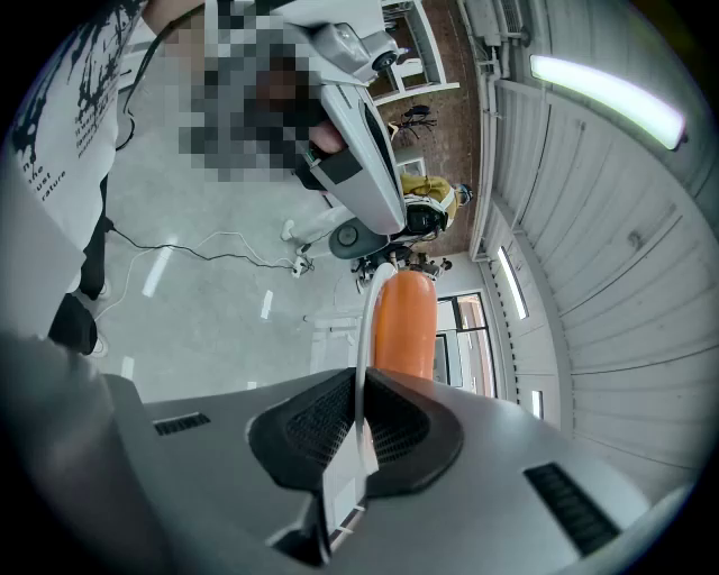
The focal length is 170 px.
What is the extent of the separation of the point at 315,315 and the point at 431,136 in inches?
113.15

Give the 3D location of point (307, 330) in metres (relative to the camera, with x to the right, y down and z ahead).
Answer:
(-0.543, 0.455, 1.640)

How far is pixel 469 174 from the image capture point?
7.591 ft

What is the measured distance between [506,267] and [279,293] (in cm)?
303.0

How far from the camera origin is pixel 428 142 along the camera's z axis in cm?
194.2

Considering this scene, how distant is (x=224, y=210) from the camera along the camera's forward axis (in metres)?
0.96

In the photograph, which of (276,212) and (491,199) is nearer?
(276,212)

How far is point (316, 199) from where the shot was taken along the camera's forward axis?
6.914ft

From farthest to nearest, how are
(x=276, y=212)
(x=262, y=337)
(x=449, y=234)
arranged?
(x=449, y=234)
(x=276, y=212)
(x=262, y=337)

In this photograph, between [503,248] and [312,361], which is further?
[503,248]

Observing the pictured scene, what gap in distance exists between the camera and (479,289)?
369.9 centimetres

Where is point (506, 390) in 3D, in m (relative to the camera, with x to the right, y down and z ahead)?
(2.995, 2.165, 2.534)

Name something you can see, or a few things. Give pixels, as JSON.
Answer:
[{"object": "sausage", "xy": [403, 319]}]

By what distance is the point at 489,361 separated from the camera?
3103mm

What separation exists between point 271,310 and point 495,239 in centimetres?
414.4

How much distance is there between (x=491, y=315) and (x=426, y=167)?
3.42 meters

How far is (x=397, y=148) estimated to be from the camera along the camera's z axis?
208.9 centimetres

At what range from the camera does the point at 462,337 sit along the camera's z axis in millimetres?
3590
